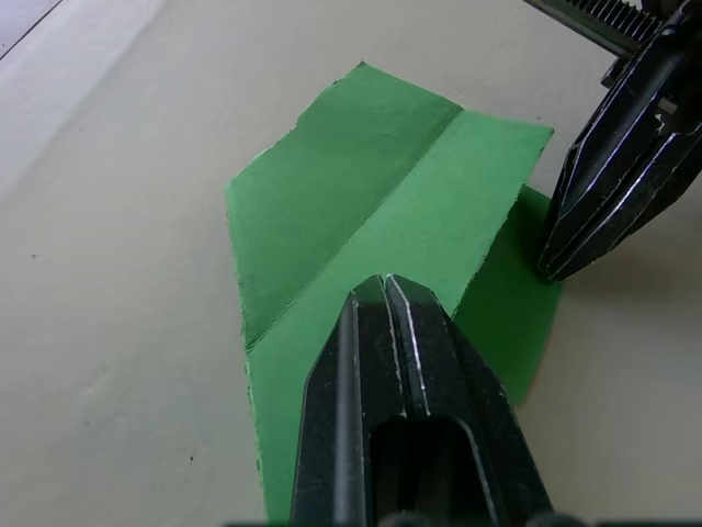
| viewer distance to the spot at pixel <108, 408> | 11.4 cm |
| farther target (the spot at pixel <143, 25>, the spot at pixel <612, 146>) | the spot at pixel <143, 25> |
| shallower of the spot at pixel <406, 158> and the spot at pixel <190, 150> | the spot at pixel <406, 158> |
